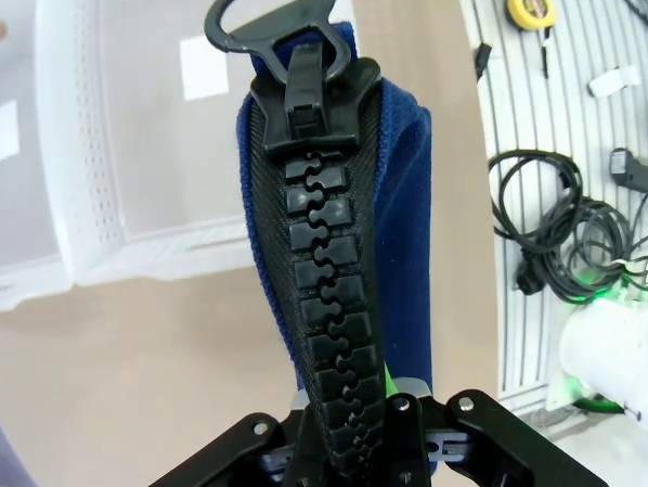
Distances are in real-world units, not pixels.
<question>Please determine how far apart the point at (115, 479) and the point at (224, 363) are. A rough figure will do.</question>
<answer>Approx. 0.23m</answer>
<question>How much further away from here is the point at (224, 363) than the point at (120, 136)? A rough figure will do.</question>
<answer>Approx. 0.05m</answer>
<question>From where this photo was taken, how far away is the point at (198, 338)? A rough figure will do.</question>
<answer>Approx. 0.33m</answer>
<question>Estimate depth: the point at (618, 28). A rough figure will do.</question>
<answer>Approx. 0.41m</answer>
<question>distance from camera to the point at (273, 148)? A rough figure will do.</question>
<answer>Approx. 0.08m</answer>
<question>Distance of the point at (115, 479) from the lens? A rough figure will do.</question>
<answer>Approx. 0.36m</answer>
